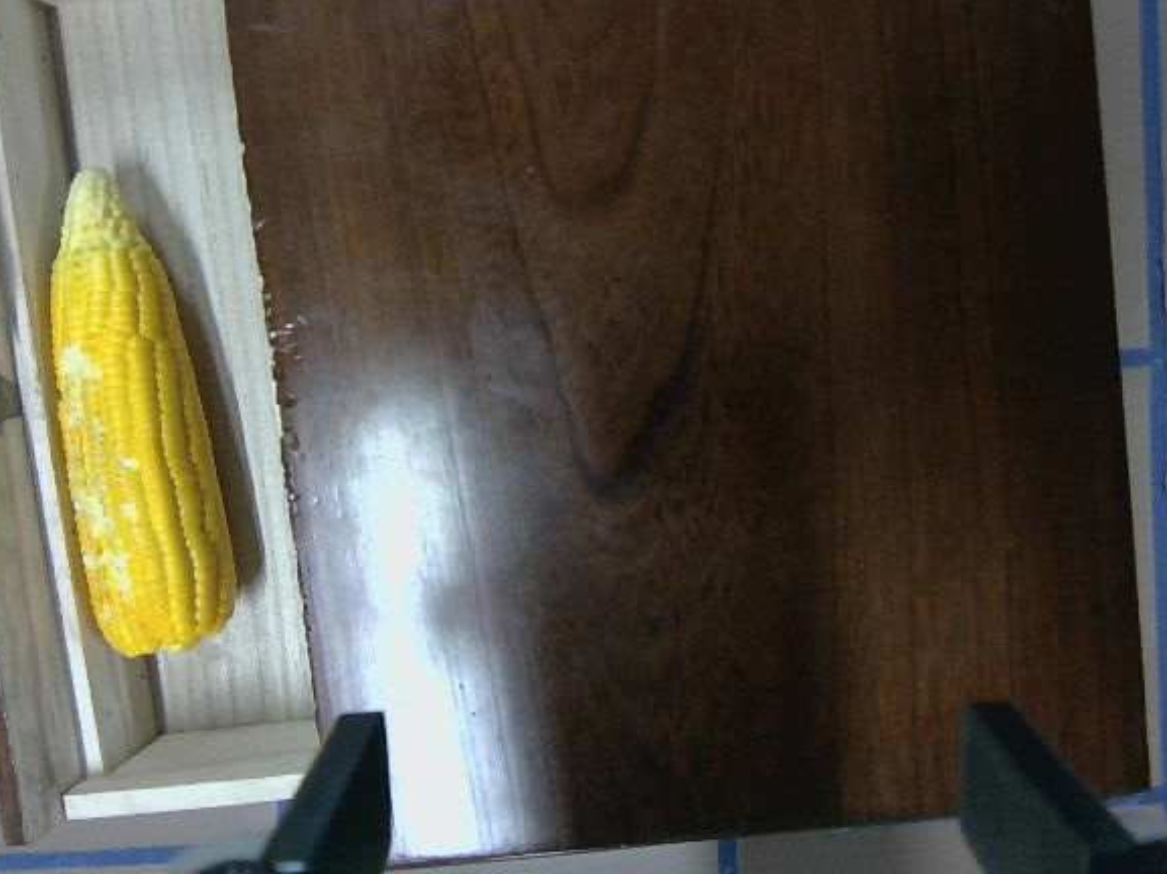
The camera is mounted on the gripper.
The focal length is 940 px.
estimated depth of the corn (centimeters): 38.9
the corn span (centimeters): 21.8
